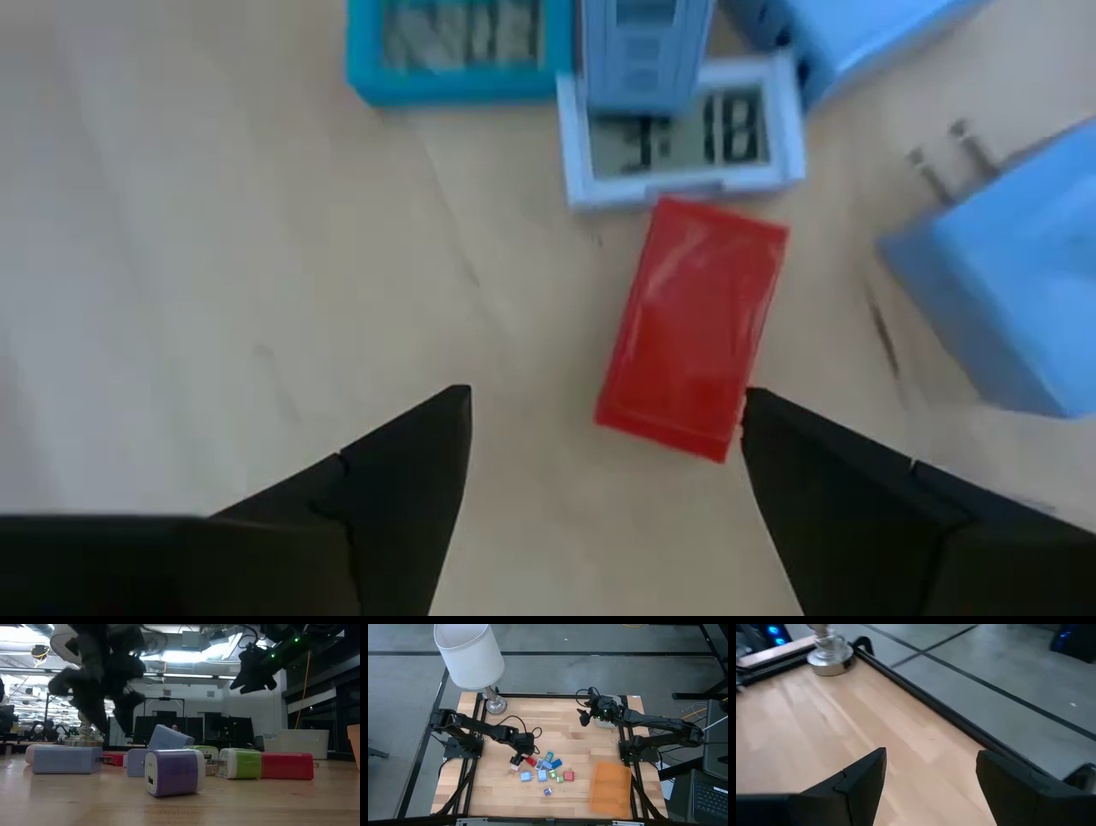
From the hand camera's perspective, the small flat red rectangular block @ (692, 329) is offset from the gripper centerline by 0.006 m up.
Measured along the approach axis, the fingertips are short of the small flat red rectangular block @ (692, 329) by 0.029 m.
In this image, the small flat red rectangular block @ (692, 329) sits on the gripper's right.
